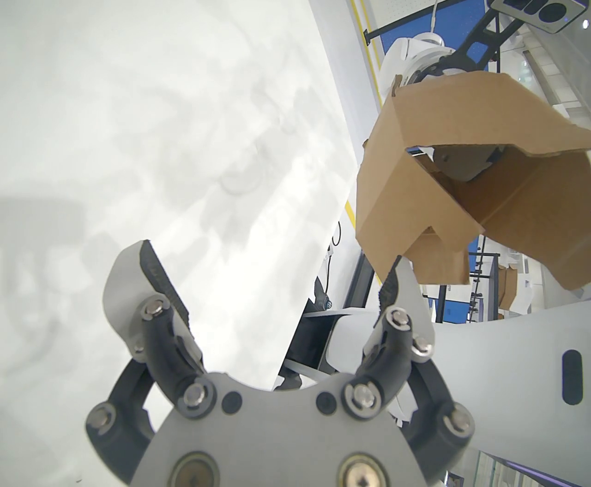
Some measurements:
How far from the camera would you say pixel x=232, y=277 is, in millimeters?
Around 310 millimeters.

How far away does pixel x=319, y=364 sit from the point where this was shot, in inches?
Around 28.8 inches.

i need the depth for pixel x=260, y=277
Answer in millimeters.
Around 356 millimeters.

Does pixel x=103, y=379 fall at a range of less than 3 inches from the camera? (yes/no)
No.

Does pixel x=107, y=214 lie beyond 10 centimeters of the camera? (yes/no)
Yes.

